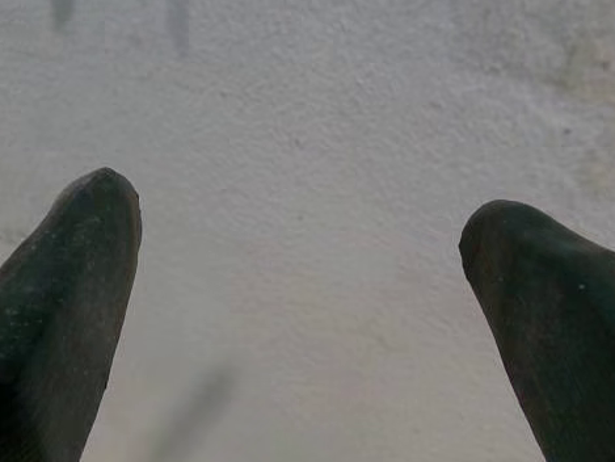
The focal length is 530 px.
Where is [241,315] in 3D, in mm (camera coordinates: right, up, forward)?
(-30, -37, 236)

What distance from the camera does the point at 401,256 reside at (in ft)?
0.616

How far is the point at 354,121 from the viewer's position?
16.4cm

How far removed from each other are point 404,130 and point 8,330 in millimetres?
127

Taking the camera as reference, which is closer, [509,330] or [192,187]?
[509,330]

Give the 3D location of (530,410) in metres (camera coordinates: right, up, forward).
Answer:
(0.034, -0.027, 0.084)

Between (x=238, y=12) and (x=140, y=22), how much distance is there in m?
0.036

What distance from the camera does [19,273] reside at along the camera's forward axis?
6.6 cm

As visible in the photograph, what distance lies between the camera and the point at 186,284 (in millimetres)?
236

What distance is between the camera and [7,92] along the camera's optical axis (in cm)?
20.4

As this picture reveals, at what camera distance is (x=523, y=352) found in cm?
8.4

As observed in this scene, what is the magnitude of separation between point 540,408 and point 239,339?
0.588ft

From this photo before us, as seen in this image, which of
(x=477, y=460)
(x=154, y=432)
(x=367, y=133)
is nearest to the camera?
(x=367, y=133)

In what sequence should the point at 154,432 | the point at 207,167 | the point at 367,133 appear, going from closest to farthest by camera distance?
the point at 367,133 → the point at 207,167 → the point at 154,432

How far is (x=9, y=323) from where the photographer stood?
5.9 centimetres

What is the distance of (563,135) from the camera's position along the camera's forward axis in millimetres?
147

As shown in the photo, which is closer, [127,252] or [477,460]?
[127,252]

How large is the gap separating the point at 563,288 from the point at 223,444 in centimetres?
26.8

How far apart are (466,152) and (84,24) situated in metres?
0.133

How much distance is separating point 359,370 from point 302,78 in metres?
0.128

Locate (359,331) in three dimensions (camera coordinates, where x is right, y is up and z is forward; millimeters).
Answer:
(21, -40, 216)

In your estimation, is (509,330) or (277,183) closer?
(509,330)

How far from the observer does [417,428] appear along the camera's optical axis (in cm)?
23.6
